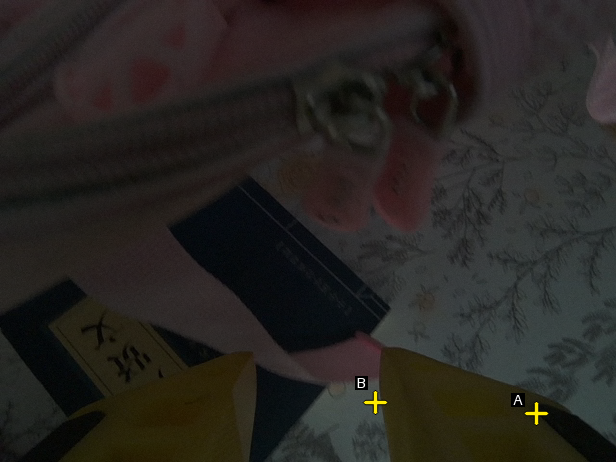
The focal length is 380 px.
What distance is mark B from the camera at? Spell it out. one hundred seventy-nine millimetres
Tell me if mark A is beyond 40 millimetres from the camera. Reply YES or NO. YES
